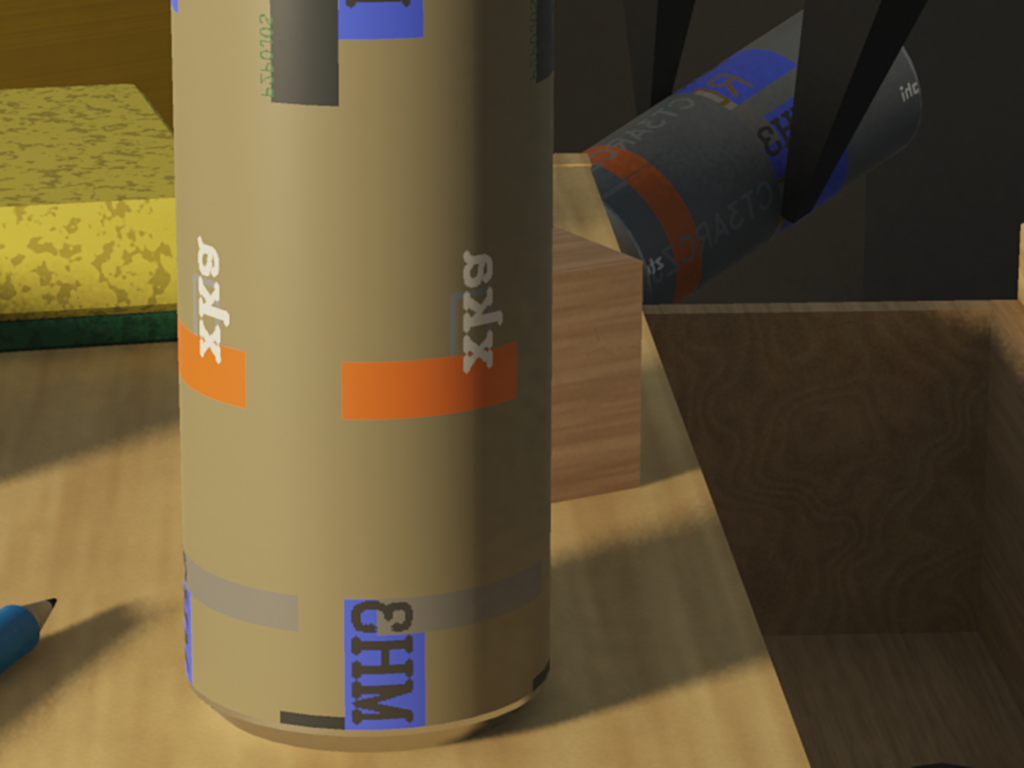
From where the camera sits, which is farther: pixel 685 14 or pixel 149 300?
pixel 685 14

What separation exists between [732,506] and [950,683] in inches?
2.59

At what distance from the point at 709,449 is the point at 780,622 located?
4.6 cm

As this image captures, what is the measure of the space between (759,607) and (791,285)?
1149 mm

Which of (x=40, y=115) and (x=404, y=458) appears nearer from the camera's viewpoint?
(x=404, y=458)

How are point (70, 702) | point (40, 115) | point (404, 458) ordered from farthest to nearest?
point (40, 115), point (70, 702), point (404, 458)

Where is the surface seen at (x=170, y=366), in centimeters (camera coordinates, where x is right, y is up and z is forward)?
(-6.5, 0.3, 73.7)

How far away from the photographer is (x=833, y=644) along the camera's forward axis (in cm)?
91.1

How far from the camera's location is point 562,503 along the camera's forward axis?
2.156ft

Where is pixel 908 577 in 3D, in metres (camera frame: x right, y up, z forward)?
(0.093, -0.045, 0.915)

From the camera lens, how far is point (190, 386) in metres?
0.55

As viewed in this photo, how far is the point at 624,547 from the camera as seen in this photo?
2.084 feet

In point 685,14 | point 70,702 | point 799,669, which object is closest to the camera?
point 70,702

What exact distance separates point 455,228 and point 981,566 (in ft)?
1.35

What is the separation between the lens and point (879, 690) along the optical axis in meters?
0.88

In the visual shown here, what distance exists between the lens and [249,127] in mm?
523

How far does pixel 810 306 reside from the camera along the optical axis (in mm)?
900

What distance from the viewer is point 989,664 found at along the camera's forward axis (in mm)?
899

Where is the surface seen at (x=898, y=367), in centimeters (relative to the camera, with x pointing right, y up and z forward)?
(8.9, 0.4, 90.0)

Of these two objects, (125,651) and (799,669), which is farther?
(799,669)

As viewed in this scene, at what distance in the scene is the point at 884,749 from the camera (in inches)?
33.38

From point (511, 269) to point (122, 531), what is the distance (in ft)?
0.43

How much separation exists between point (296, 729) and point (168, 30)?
1.77m
